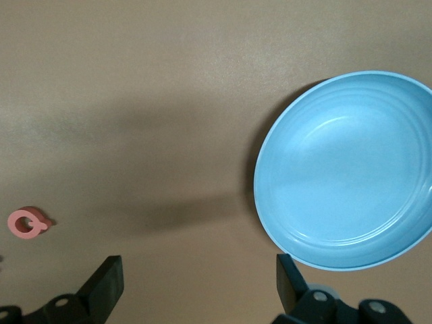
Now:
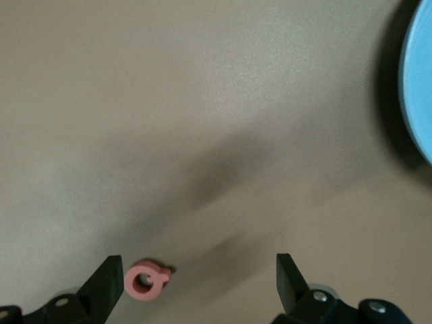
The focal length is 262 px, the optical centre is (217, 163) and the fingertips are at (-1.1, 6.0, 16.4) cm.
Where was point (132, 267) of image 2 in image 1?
[19, 209]
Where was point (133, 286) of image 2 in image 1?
[15, 224]
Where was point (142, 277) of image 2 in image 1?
[26, 220]
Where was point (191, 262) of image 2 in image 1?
[70, 221]
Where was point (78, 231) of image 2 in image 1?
out of view
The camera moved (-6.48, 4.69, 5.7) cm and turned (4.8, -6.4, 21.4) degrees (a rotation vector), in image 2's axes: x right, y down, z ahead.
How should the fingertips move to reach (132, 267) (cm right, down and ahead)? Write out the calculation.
In image 1: (19, 209)
Lens distortion: small
Corrected for the turn = (19, 209) rotated by (-4.8, 6.4, -21.4) degrees = (88, 289)
Disparity in x = 88 - 132 = -44 px
Pixels from centre = 88 - 217 = -129 px
Depth = (focal length × move right - pixels from centre × move ahead) / disparity = (262 × (-6.48) - (-129) × 5.7) / (-44) = (-1697.76 - (-735.3)) / (-44) = -962.46 / (-44) = 21.9 cm
Right of the camera = (x - centre x) × depth / focal length = (132 - 217) × 21.9 / 262 = -7.1 cm
Down from the camera = (y - centre y) × depth / focal length = (267 - 163) × 21.9 / 262 = 8.7 cm
Offset = (right, down, depth) - fingertips = (-7.1, 8.7, 21.9) - (-1.1, 6.0, 16.4) = (-6.0, 2.7, 5.5) cm
Would the fingertips close on that exact spot? no
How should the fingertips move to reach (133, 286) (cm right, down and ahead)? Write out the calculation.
In image 1: (15, 224)
Lens distortion: small
Corrected for the turn = (15, 224) rotated by (-4.8, 6.4, -21.4) degrees = (90, 305)
Disparity in x = 90 - 133 = -43 px
Pixels from centre = 90 - 217 = -127 px
Depth = (focal length × move right - pixels from centre × move ahead) / disparity = (262 × (-6.48) - (-127) × 5.7) / (-43) = (-1697.76 - (-723.9)) / (-43) = -973.86 / (-43) = 22.6 cm
Right of the camera ≈ -7.4 cm
Down from the camera ≈ 10.8 cm
Offset = (right, down, depth) - fingertips = (-7.4, 10.8, 22.6) - (-1.1, 6.0, 16.4) = (-6.3, 4.8, 6.2) cm
Would the fingertips close on that exact spot? no
